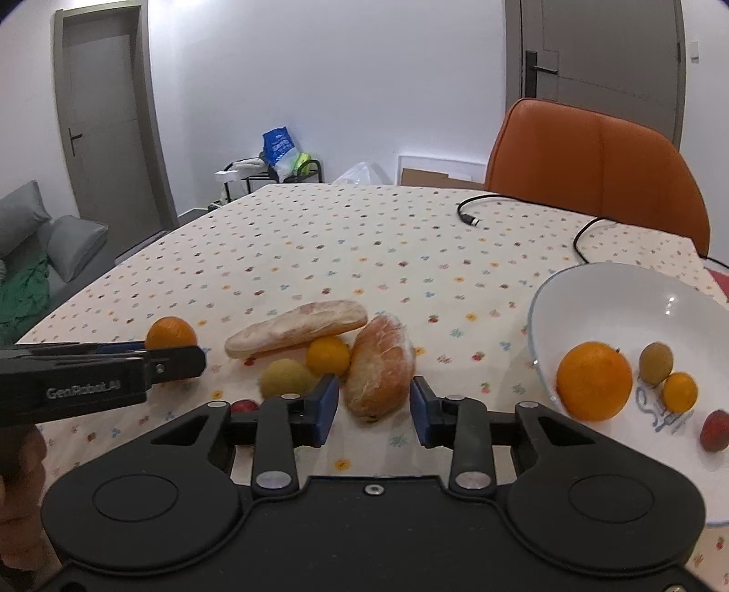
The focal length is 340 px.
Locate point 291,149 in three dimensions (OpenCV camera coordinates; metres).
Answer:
(-0.464, -0.847, 1.741)

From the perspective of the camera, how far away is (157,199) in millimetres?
2250

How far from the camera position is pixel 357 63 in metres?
1.418

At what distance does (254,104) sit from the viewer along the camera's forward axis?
1.754 metres

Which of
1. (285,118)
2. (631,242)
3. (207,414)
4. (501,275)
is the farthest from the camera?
(285,118)

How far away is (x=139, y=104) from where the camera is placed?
5.887ft

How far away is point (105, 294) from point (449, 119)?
1567 millimetres

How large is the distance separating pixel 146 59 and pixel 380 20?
1.796 meters

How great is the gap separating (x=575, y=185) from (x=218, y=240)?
1.806 ft

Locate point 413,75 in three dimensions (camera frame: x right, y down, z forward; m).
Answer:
(0.187, -1.072, 1.361)

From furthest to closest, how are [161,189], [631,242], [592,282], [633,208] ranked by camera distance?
[161,189] → [633,208] → [631,242] → [592,282]

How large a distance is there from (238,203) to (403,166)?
4.300 feet

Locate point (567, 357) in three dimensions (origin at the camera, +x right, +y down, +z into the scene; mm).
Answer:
(94, 28, 145)

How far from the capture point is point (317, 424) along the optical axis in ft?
0.301

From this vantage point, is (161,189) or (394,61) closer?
(394,61)

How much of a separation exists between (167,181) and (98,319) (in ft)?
8.488

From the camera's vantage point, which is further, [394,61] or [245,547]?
[394,61]

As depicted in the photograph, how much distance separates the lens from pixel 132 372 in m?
0.110

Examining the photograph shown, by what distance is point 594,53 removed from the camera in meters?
0.935

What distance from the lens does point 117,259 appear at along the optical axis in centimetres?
201.8

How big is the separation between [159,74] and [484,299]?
2.849 metres

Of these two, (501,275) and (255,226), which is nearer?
(501,275)

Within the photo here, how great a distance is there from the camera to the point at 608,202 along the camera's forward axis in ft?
1.606
